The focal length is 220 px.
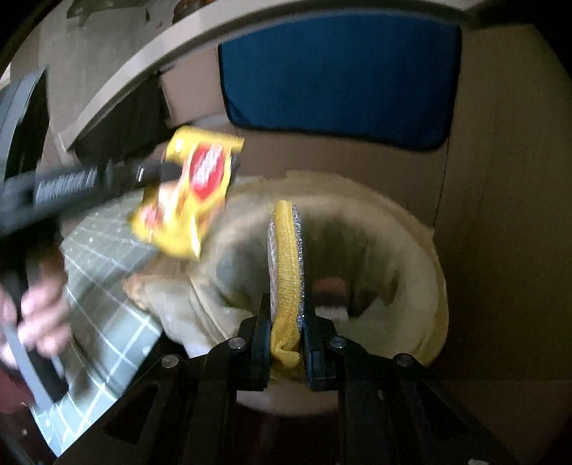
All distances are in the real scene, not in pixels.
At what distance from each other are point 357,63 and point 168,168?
10.73 inches

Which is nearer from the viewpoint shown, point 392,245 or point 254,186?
point 392,245

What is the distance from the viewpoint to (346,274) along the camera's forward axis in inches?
9.97

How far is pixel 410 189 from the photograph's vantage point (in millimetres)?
314

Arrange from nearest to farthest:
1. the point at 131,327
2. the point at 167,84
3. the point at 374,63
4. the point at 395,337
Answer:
the point at 395,337 < the point at 131,327 < the point at 374,63 < the point at 167,84

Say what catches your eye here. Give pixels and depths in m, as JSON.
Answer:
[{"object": "open bin", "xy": [411, 250], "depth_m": 0.167}]

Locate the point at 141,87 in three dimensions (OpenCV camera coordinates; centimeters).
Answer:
(-31.6, -33.8, 31.5)

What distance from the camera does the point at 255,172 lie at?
40.2cm

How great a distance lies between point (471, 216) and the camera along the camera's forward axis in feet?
0.861

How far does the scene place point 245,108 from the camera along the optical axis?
0.309m

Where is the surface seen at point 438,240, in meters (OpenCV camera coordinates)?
(0.290, -0.003, 0.342)

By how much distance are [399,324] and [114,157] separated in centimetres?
77.0

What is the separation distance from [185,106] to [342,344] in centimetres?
45.9

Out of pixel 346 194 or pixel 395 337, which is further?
pixel 346 194

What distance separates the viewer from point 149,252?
277 millimetres

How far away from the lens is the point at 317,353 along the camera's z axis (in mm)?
78

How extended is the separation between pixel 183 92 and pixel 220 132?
0.395 feet

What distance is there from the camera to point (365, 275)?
223mm
